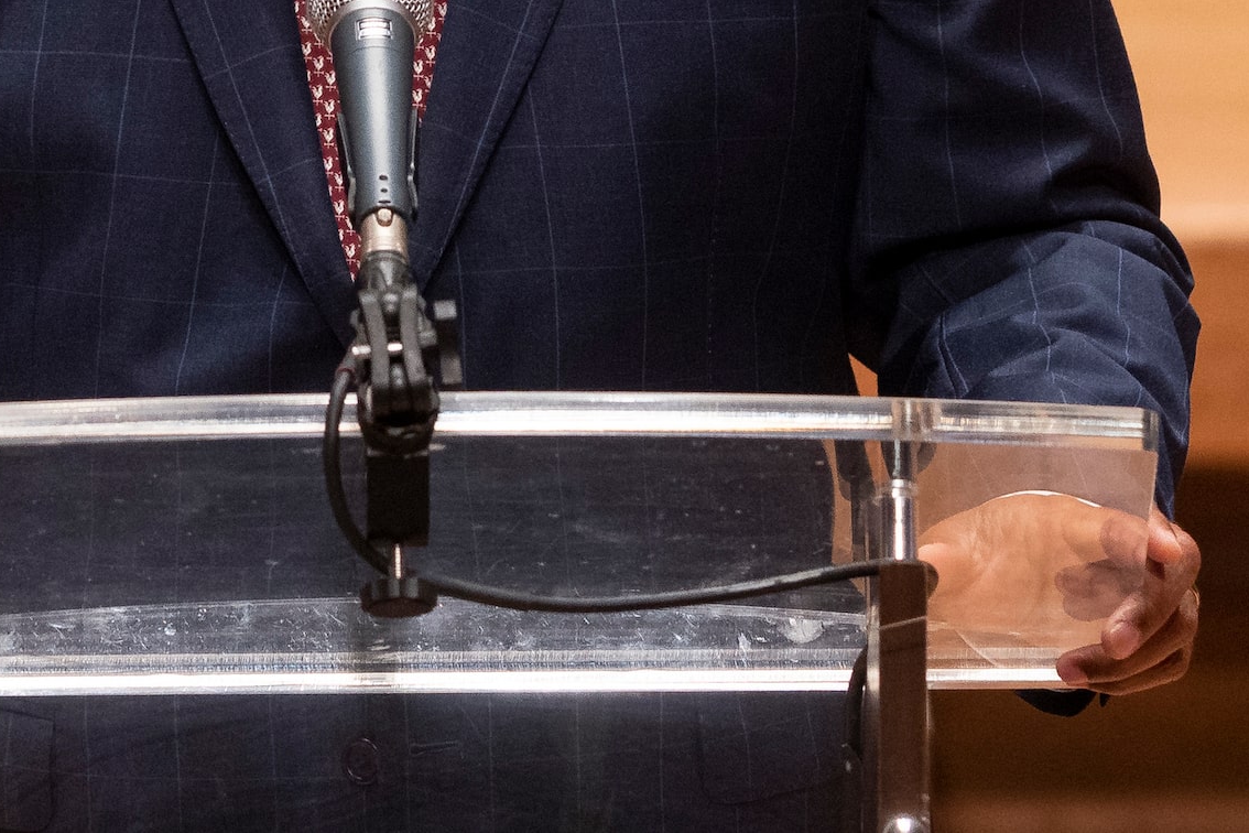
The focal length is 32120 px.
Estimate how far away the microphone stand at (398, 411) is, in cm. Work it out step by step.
Edge pixels: (401, 212), (401, 617)
Physical size ≈ 14.6 cm
Size in pixels = 617 − 212 = 405 px
Depth = focal length × physical size ÷ size in pixels = 32120 × 14.6 ÷ 405 = 1157.9 cm
